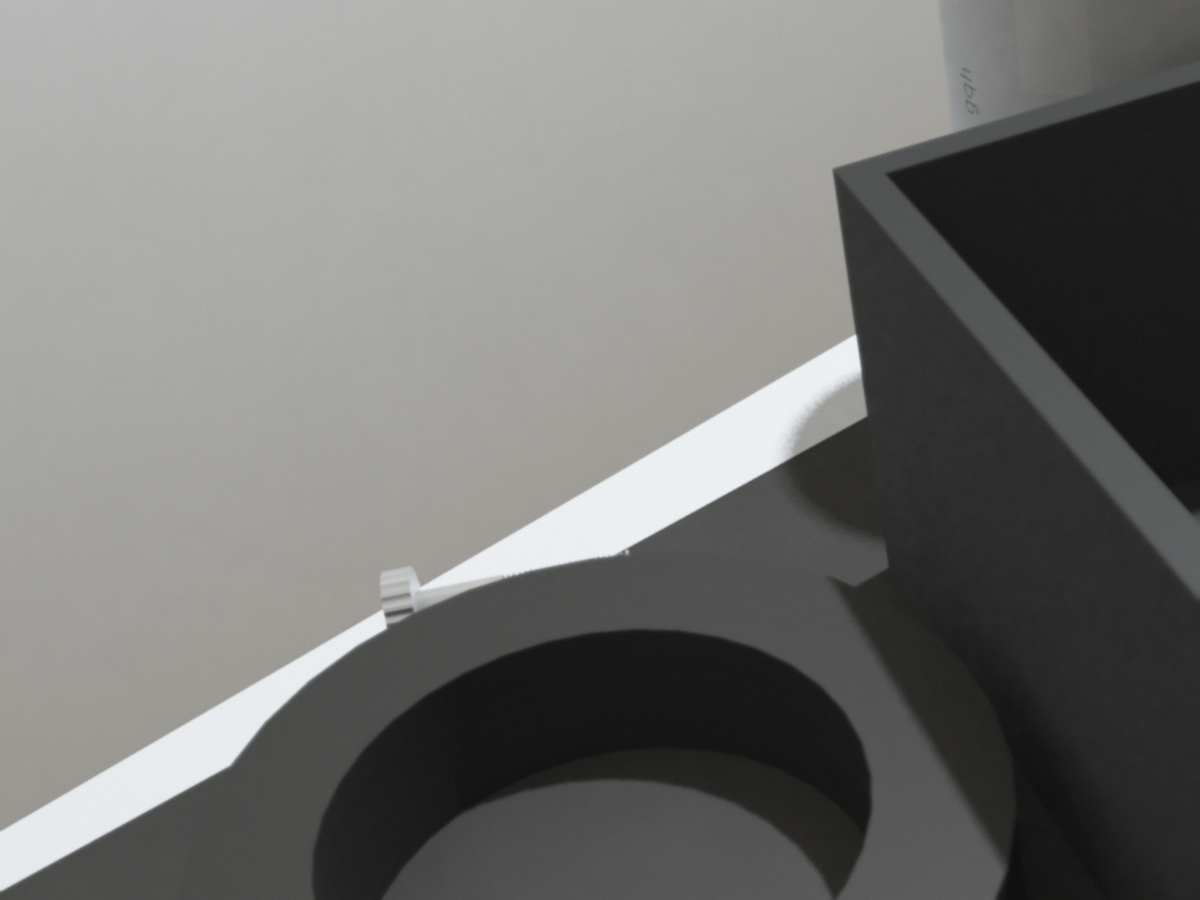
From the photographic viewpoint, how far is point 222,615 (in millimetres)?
789

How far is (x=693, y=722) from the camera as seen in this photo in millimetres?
322

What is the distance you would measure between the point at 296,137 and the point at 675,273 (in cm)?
18.8

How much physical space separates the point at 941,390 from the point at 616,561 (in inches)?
2.51

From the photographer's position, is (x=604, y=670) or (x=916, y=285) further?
(x=604, y=670)

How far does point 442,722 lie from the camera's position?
31.4 cm

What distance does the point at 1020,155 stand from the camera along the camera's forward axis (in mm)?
312

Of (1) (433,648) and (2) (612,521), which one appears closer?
(1) (433,648)

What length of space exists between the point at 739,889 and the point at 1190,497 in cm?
10.6

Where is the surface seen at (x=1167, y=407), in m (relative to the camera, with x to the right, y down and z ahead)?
(0.092, -0.007, 0.343)

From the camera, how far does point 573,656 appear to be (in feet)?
1.041

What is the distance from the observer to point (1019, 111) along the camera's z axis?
0.339 m

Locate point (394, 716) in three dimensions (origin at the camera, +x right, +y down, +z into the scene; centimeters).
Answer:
(-3.0, 3.9, 30.8)

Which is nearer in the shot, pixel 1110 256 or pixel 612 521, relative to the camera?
pixel 1110 256

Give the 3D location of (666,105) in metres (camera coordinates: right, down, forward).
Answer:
(0.026, -0.134, 0.824)

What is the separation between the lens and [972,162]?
31.0cm

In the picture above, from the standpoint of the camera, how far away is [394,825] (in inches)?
12.31

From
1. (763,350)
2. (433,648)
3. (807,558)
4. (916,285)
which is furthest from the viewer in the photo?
(763,350)

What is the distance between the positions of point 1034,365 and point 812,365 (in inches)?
5.93

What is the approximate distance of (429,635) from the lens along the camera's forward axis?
322 mm

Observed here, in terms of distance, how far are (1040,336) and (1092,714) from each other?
0.265 ft

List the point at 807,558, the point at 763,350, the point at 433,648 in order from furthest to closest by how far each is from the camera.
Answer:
the point at 763,350
the point at 807,558
the point at 433,648

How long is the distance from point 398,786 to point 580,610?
38 mm
